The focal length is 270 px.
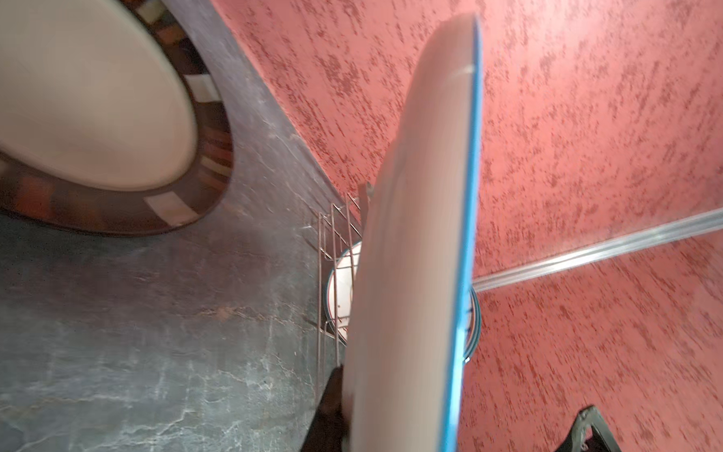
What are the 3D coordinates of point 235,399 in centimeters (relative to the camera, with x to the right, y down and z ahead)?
(-10.5, 13.5, 23.0)

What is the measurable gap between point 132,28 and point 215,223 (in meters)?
0.162

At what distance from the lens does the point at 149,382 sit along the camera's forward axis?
0.178 m

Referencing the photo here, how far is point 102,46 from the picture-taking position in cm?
20.0

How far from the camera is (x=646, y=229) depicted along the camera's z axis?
79.6cm

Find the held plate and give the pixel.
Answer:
(412,235)

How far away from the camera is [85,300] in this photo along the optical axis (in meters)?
0.160

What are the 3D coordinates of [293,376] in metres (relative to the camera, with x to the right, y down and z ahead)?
(-0.075, 0.155, 0.303)

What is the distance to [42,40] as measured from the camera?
16.7cm

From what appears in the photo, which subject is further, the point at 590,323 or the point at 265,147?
the point at 590,323

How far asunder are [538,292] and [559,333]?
12.5cm

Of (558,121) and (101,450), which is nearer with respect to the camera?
(101,450)

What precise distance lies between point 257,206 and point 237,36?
281 millimetres

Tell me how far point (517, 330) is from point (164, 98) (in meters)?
0.967

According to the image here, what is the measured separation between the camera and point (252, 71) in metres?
0.421

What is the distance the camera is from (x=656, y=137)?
1.855 ft

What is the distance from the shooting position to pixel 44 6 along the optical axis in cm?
17.4

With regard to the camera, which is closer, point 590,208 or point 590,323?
point 590,208
